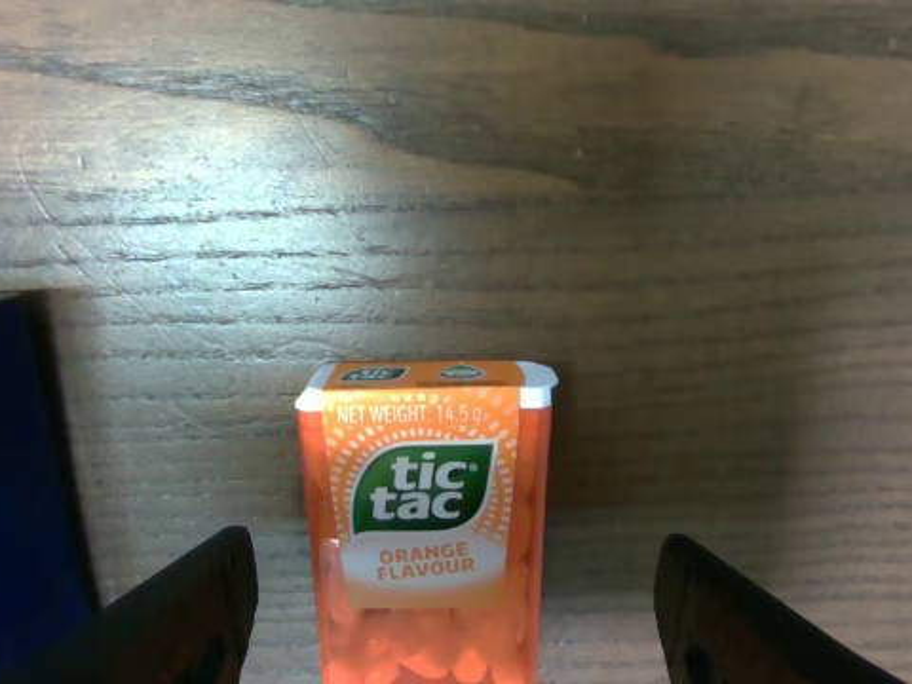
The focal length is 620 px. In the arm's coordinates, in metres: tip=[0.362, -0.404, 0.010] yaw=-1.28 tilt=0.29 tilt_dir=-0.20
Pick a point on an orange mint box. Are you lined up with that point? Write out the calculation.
Orange mint box: pixel (424, 434)
Spot straight below the gripper: (444, 571)
Error right in the image ≈ -0.002 m
Error up in the image ≈ 0.024 m
Image right, in the arm's axes = (cos(yaw), sin(yaw)) = (cos(-1.28), sin(-1.28)) = (0.287, -0.958)
Image up, in the arm's axes = (-sin(yaw), cos(yaw)) = (0.958, 0.287)
Move = error right × image right + error up × image up = -0.002 × (0.287, -0.958) + 0.024 × (0.958, 0.287) = (0.022, 0.009) m
Goal = tip + move = (0.362, -0.404) + (0.022, 0.009) = (0.384, -0.395) m
Distance to move = √(0.022² + 0.009²) = 0.024 m
Lined up (within 0.02 m)? 0.024 ≥ 0.02, so no
